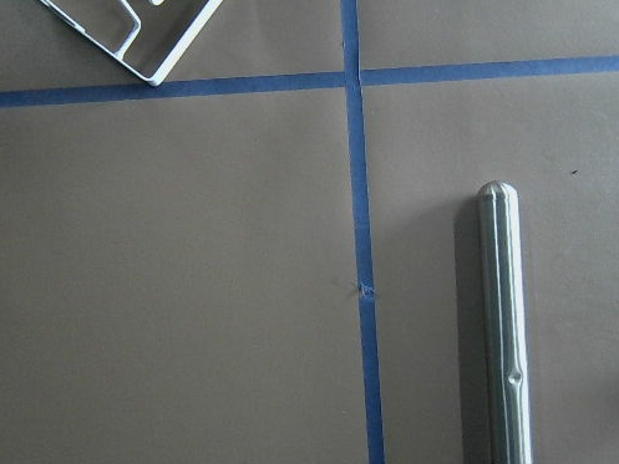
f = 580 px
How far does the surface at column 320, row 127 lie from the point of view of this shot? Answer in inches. about 14.3 inches
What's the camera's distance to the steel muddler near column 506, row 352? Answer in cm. about 34.5 centimetres
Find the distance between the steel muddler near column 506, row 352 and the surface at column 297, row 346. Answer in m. about 0.128 metres
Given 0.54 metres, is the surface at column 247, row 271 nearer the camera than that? yes
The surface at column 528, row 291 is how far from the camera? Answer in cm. about 36.5 centimetres
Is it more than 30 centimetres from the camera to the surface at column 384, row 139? yes
